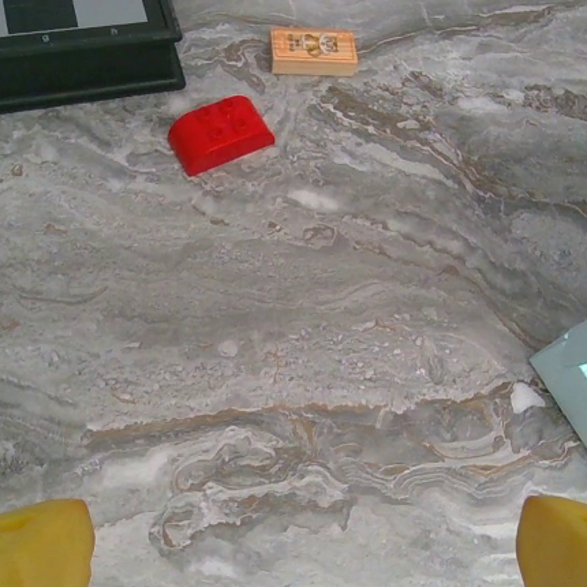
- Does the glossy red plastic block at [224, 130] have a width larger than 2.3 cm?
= yes
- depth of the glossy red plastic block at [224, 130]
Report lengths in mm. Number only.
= 335
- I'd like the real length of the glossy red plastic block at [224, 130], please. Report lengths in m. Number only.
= 0.060
